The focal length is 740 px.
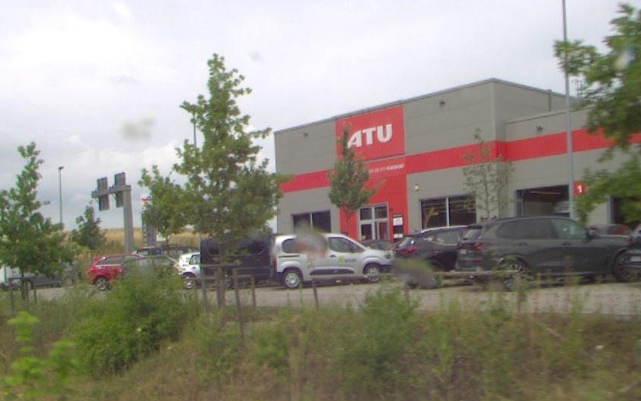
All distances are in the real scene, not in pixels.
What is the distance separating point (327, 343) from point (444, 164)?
29787 mm

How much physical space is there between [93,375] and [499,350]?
10.1m

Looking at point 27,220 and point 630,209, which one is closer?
point 630,209

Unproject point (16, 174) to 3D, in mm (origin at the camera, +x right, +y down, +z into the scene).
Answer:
(-9442, -746, 23159)

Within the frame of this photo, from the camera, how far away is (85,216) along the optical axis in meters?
55.8

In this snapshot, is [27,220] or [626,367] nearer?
[626,367]

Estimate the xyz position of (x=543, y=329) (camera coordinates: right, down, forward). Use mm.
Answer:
(3413, 1904, 11217)

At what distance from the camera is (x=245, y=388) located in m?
13.7

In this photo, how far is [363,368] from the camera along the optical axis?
442 inches

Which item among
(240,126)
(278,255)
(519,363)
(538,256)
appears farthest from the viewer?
(278,255)

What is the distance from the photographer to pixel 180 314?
55.4 feet

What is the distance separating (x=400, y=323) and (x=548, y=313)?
8.03 ft

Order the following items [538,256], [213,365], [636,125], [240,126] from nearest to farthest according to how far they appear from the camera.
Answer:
[636,125] → [213,365] → [240,126] → [538,256]

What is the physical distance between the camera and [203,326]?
17334 mm

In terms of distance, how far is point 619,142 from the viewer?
9144 mm

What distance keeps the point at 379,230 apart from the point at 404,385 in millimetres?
31796

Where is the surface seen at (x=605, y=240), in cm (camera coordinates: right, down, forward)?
(701, 98, 1824)

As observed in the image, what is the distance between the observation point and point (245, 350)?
14.8 metres

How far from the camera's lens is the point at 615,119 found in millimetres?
9145

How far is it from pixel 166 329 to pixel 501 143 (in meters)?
26.0

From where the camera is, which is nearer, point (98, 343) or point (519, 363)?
point (519, 363)

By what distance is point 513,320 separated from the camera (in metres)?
9.95

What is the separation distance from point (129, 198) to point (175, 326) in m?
52.2
